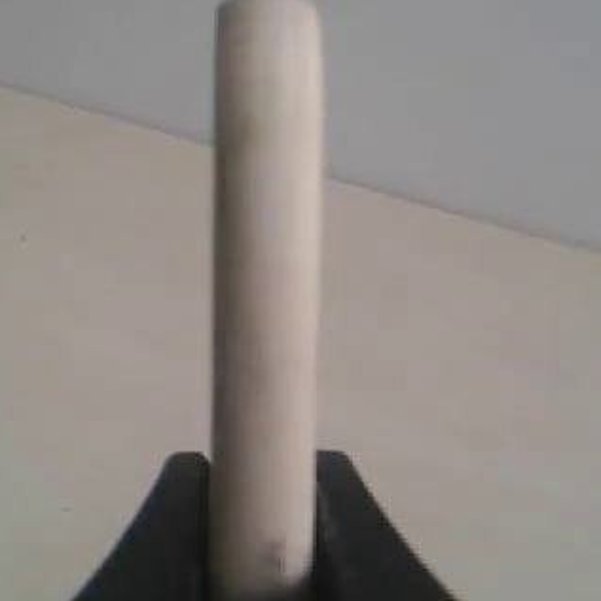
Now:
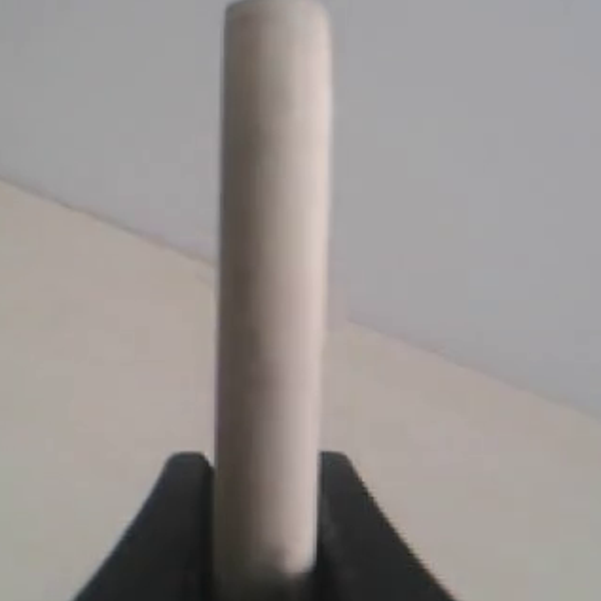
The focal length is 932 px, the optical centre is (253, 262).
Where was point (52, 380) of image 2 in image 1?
[361, 328]
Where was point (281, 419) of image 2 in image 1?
moved
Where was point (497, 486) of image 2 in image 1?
out of view
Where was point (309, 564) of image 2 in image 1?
moved
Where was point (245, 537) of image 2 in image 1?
moved
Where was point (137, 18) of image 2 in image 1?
out of view
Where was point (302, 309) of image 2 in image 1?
moved
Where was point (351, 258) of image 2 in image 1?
out of view
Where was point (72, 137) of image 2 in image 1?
[349, 97]
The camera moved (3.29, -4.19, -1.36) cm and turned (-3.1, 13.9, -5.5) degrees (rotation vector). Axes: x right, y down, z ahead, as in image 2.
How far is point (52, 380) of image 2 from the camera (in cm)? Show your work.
In image 1: (361, 328)
Lens distortion: small
Corrected for the turn = (361, 328) rotated by (3.1, -13.9, 5.5) degrees = (130, 277)
Parallax in y = 277 − 380 = -103 px
Pixels from centre = 277 − 262 = 15 px
Depth = (focal length × move down − pixels from centre × move ahead) / parallax = (932 × (-4.19) − 15 × (-1.36)) / (-103) = (-3905.08 − (-20.4)) / (-103) = -3884.68 / (-103) = 37.7 cm
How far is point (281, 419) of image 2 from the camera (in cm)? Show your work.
In image 1: it moved, so can't triangulate
Estimated depth ≈ 8.8 cm
